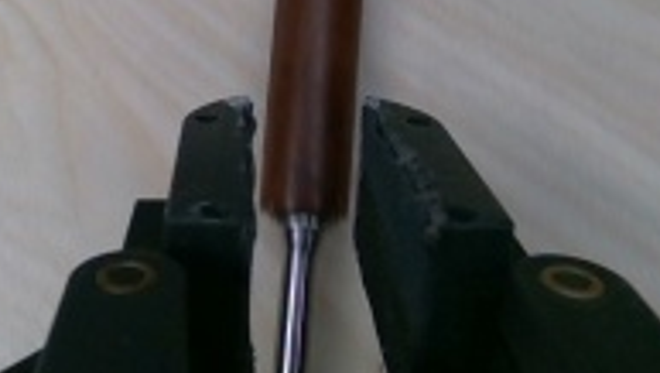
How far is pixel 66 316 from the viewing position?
2.49 inches

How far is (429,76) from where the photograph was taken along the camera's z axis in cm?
16.0

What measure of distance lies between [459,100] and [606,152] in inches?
1.21

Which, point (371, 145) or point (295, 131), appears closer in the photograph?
point (371, 145)

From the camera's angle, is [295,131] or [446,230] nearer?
[446,230]

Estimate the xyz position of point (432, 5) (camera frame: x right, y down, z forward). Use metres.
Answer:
(0.022, -0.039, 0.161)

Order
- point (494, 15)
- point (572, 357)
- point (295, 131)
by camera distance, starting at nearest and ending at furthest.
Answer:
point (572, 357)
point (295, 131)
point (494, 15)

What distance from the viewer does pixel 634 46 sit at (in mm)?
161

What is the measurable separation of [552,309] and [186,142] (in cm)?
4.4

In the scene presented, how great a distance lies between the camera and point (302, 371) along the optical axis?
0.149 metres

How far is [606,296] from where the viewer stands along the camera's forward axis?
0.234 feet

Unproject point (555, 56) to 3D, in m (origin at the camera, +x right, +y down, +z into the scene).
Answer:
(0.046, -0.028, 0.161)

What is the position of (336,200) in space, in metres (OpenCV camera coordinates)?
(0.001, 0.002, 0.145)

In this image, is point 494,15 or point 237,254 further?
point 494,15

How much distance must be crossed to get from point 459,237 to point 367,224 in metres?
0.024

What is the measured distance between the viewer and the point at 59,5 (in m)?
0.159

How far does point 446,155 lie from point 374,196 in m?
0.012

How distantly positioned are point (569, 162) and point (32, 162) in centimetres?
11.3

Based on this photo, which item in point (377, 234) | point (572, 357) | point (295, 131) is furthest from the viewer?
point (295, 131)

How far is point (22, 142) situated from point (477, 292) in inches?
4.57

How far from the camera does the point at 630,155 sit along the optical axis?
15.9cm

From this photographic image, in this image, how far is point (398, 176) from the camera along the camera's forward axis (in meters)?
0.085

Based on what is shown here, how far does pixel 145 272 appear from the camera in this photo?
2.77 inches
